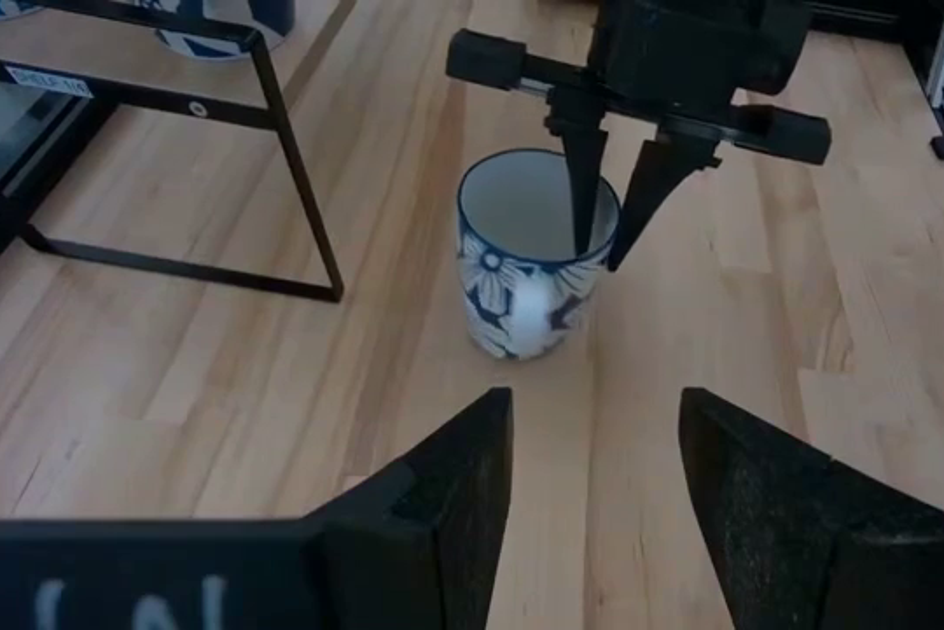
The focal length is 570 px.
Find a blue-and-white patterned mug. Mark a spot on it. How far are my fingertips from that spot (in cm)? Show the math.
Where the fingertips would meet: pixel (607, 420), depth ≈ 11.0 cm
Blue-and-white patterned mug: pixel (528, 280), depth ≈ 27.8 cm
Ahead = object depth - fingertip depth = 27.8 - 11.0 = 16.8 cm
Right of the fingertips ≈ -2.3 cm
Down from the fingertips ≈ -3.9 cm
Straight-line distance = √(ahead² + right² + down²) = √(16.8² + (-2.3)² + (-3.9)²) = 17.4 cm
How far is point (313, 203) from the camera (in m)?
0.30
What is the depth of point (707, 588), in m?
0.30
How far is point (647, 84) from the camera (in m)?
0.22
